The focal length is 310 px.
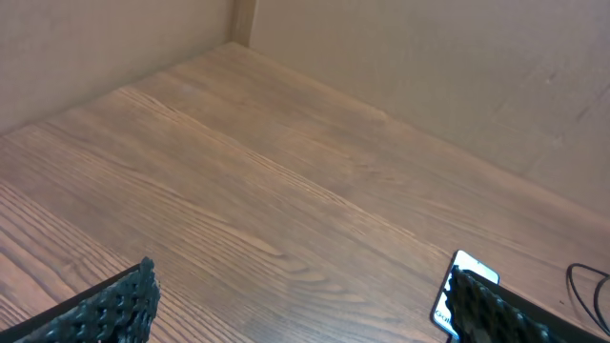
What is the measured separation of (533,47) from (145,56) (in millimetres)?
818

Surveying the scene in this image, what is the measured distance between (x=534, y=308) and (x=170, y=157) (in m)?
0.530

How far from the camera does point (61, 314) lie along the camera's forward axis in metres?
0.062

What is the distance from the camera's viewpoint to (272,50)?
0.870m

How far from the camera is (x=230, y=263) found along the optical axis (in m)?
0.412

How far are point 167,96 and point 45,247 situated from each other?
36.2 centimetres

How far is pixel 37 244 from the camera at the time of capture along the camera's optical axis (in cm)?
36.5

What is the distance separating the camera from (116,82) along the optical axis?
2.038ft

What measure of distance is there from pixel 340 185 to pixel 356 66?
1.239 feet

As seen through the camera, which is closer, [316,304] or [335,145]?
[316,304]

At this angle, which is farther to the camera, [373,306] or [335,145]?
[335,145]

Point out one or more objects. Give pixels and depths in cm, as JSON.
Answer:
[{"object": "phone", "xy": [441, 300], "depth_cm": 45.1}]

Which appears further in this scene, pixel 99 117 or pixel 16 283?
pixel 99 117

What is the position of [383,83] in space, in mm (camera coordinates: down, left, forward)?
(-230, -200, 796)

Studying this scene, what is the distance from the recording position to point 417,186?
63.8 cm

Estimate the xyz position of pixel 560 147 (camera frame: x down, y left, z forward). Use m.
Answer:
(-0.059, -0.593, 0.712)

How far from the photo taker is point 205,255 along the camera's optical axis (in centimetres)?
41.0

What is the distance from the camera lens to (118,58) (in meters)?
0.600
